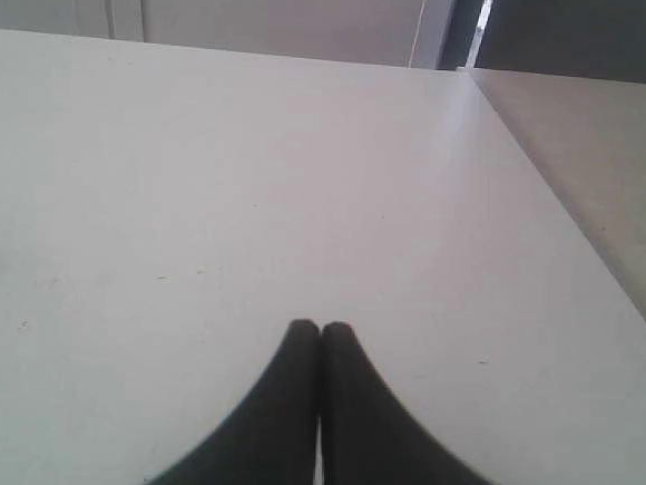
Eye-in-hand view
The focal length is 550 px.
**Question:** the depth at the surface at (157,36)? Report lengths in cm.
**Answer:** 102.7 cm

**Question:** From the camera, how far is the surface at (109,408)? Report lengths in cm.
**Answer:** 29.2 cm

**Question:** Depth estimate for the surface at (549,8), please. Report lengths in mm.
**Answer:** 871 mm

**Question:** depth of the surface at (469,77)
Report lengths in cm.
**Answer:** 72.6 cm

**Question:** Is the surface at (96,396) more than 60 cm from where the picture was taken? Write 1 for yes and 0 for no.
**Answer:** 0

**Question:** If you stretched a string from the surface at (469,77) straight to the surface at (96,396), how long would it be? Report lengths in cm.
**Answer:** 61.1 cm

